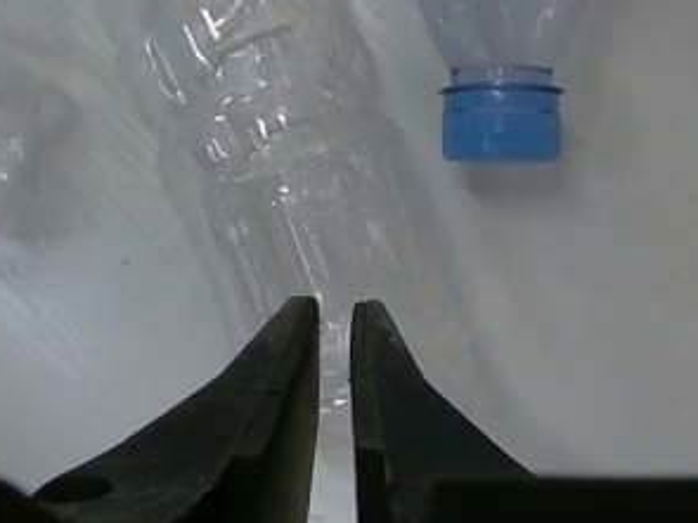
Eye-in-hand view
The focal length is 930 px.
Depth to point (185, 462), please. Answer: roughly 0.083 m
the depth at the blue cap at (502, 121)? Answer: roughly 0.242 m
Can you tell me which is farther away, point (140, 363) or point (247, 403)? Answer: point (140, 363)
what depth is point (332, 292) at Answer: roughly 0.289 m
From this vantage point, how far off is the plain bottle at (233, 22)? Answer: roughly 0.252 m
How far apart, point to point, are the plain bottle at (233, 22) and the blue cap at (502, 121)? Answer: roughly 0.078 m
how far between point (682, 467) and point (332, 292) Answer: roughly 0.120 m
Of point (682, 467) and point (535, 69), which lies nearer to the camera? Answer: point (535, 69)
